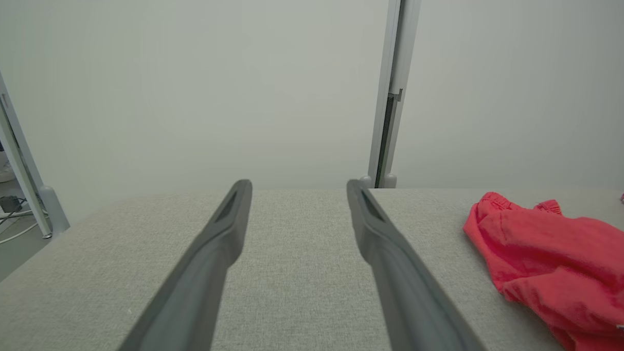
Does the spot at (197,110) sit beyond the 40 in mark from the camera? nope
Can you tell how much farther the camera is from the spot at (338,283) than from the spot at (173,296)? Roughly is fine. 8 in
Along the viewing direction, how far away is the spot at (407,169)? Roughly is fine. 32 in
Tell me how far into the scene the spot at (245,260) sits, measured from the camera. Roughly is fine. 11 in
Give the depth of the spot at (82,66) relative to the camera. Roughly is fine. 24 in
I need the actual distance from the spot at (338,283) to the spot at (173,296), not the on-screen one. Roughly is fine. 9 in
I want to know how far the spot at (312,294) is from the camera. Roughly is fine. 9 in
